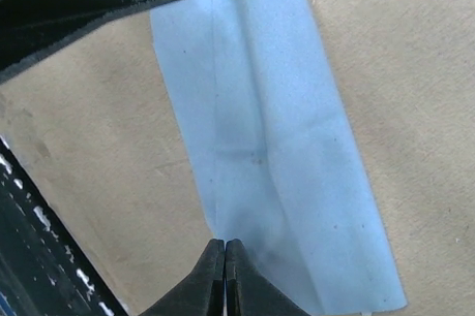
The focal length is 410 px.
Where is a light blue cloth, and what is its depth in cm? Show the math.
Location: (281, 183)
Opposite edges: (193, 169), (347, 119)
Apparent size = √((347 - 193)² + (169 - 119)²) = 162 px
Real size ≈ 6.3 cm
Distance from the camera = focal length × real size / apparent size = 410 × 6.3 / 162 = 15.9 cm
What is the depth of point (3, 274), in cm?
22.0
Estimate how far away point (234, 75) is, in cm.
15.1
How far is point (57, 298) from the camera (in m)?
0.209
